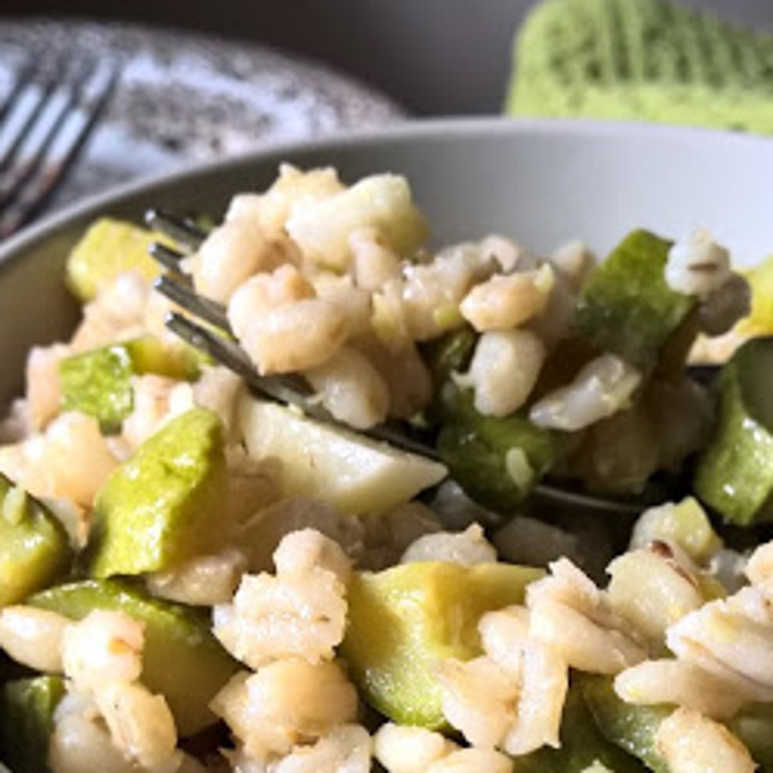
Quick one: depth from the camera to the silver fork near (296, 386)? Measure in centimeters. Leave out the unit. 28.1
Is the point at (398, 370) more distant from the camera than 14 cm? yes
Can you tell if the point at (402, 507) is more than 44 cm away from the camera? no
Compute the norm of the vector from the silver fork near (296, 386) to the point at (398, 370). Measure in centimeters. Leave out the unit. 1.3
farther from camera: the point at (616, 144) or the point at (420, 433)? point at (616, 144)
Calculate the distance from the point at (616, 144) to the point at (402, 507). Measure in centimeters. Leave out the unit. 8.8
